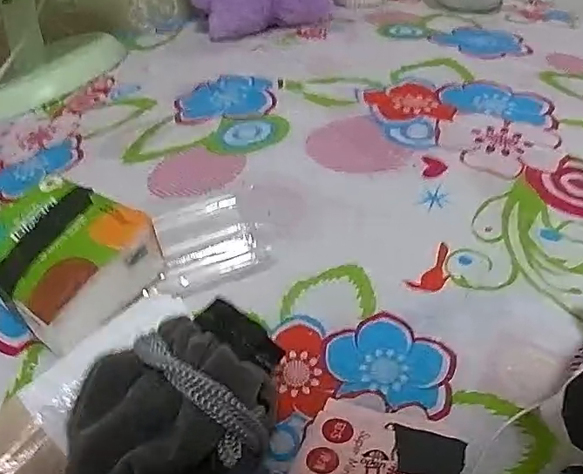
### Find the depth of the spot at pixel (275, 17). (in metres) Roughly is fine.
Depth: 0.47 m.

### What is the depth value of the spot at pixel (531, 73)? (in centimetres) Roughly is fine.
The depth is 35 cm.

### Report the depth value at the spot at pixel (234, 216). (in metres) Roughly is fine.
Estimated at 0.24 m.

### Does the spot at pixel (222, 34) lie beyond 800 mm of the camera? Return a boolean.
False

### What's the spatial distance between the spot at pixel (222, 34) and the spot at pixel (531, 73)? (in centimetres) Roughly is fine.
Roughly 27 cm.

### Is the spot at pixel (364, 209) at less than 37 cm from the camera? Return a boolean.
True

